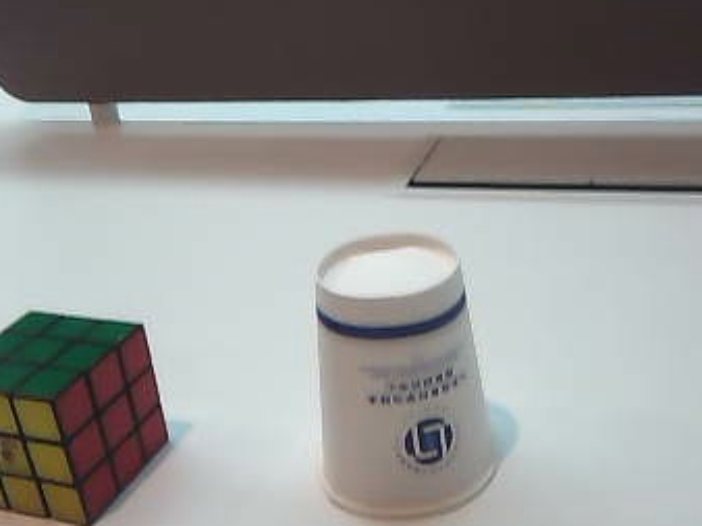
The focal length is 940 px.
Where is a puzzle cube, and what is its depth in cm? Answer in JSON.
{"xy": [50, 410], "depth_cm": 33.8}
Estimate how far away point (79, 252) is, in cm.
59.4
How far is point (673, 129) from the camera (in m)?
0.680
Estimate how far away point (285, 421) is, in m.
0.410
